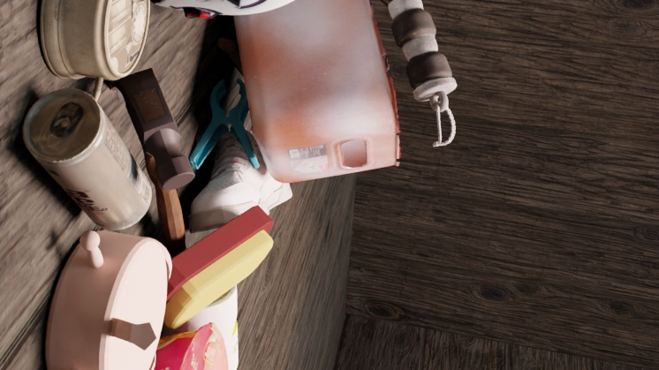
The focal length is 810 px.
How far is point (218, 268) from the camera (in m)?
0.777
